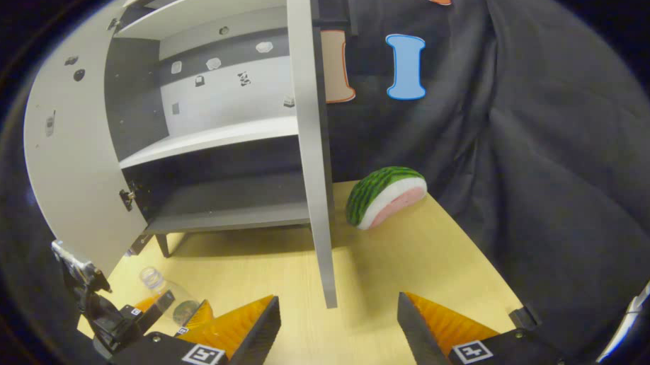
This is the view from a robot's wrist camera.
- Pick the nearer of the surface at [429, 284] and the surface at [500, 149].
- the surface at [429, 284]
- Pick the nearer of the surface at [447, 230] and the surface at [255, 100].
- the surface at [447, 230]
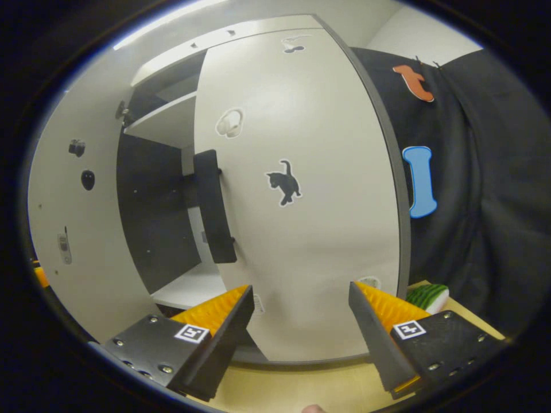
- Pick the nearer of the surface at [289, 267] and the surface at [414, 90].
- the surface at [289, 267]
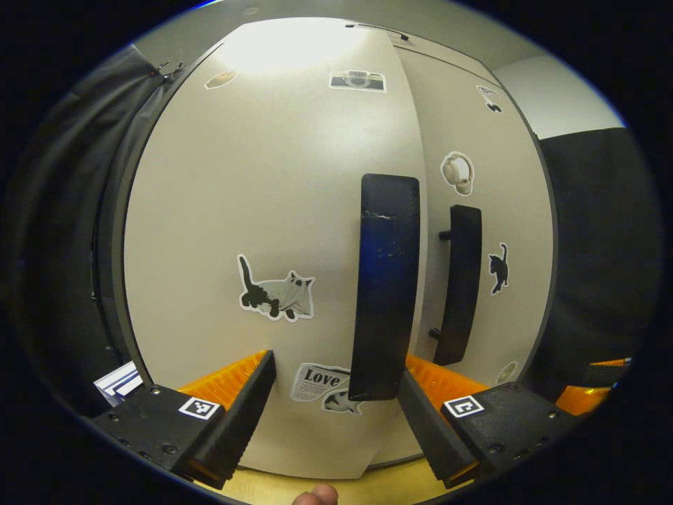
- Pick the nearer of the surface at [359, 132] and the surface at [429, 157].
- the surface at [359, 132]
